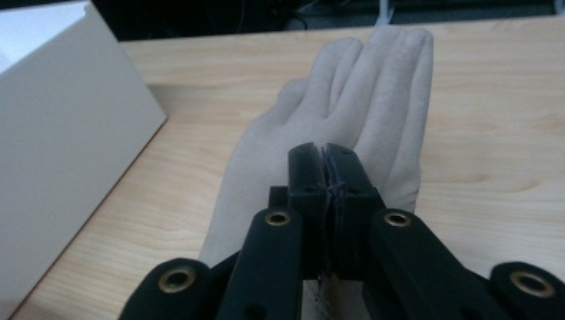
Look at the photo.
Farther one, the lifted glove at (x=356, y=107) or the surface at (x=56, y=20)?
the surface at (x=56, y=20)
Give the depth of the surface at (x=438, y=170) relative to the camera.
25cm
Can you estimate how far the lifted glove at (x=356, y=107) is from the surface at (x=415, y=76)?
3cm
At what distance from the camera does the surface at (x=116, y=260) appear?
27cm
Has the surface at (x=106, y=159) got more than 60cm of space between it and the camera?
no
